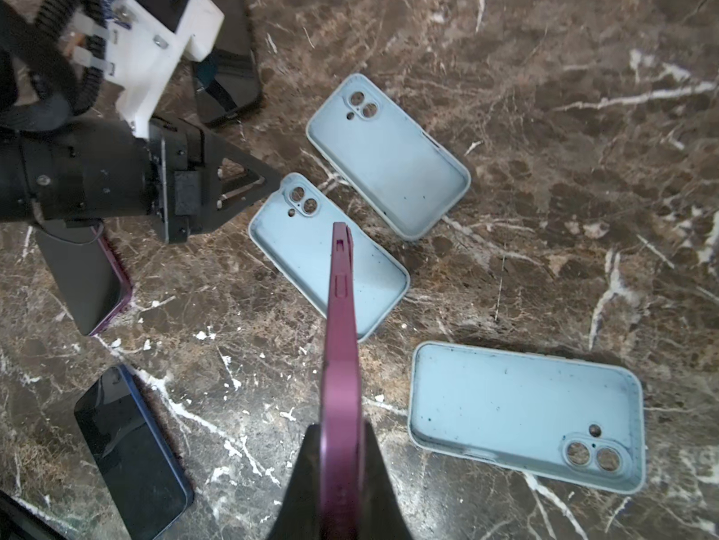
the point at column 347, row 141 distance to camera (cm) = 28.2
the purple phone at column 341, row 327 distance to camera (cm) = 8.6
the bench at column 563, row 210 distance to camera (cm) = 24.5
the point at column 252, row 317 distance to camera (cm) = 27.6
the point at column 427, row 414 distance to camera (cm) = 24.0
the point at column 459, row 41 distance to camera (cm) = 28.0
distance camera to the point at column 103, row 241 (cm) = 31.4
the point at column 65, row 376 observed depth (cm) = 30.6
